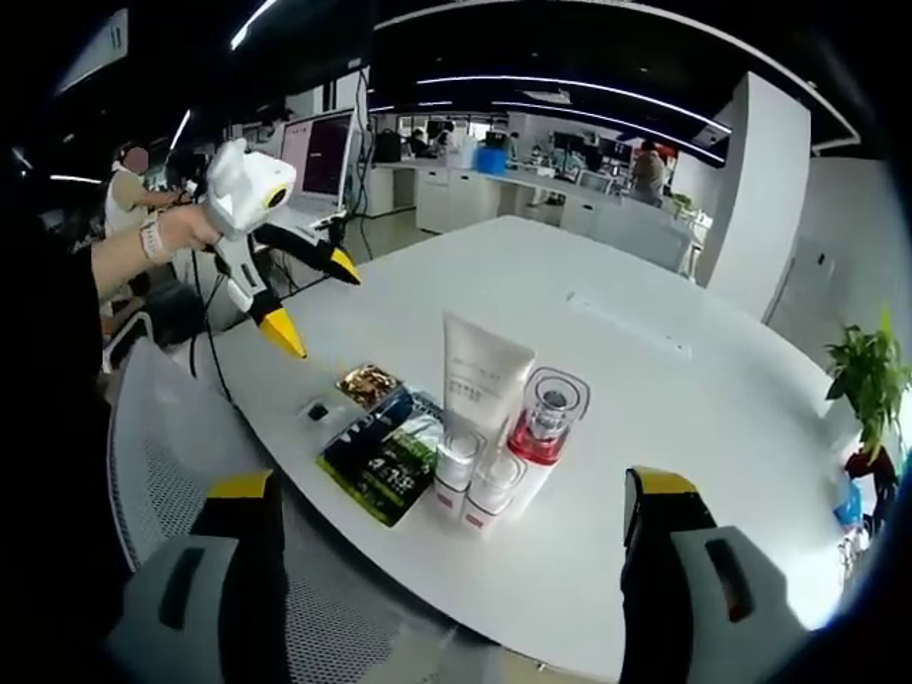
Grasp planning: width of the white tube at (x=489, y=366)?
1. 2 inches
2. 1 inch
1
